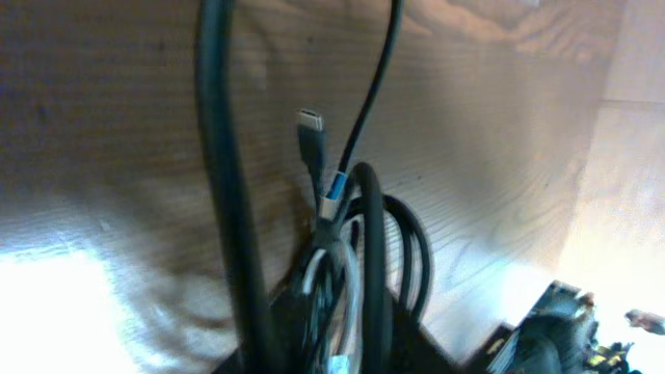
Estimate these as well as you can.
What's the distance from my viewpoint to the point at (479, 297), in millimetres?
408
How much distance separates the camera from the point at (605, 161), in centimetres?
67.5
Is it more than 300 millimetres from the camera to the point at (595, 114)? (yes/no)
Yes.
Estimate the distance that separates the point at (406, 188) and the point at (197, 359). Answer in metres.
0.158
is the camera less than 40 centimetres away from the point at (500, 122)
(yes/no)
Yes.
